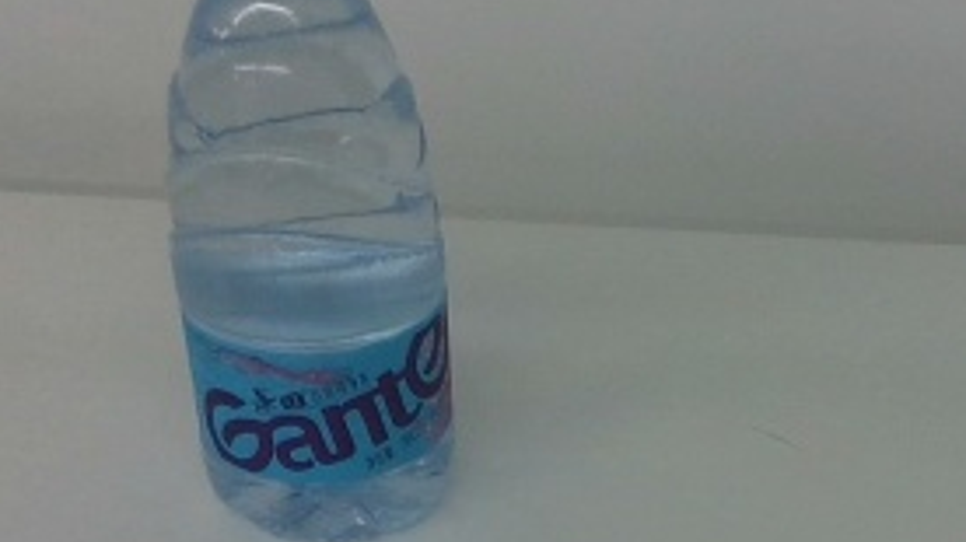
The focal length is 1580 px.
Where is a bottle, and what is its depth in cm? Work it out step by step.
Position in the image: (306, 229)
Edge pixels: (172, 205), (431, 189)
Span in the image = sqrt((431 - 172)**2 + (205 - 189)**2) = 259 px
True span ~ 6.1 cm
Distance from the camera = focal length * true span / span in the image = 1580 * 6.1 / 259 = 37.2 cm
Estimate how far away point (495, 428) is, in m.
0.470
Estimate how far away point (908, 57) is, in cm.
61.4
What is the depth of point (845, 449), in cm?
46.8
